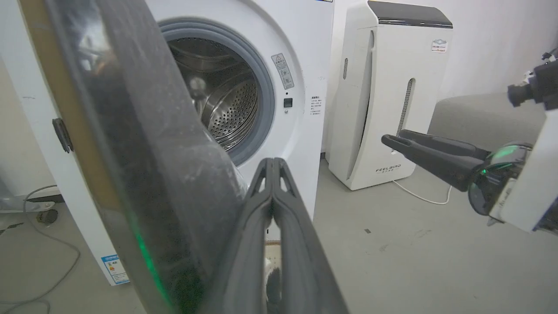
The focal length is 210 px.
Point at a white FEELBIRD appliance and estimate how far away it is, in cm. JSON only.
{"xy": [383, 96], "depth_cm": 77.6}
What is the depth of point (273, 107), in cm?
51.0
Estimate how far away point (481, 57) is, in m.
1.249
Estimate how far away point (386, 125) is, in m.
0.840
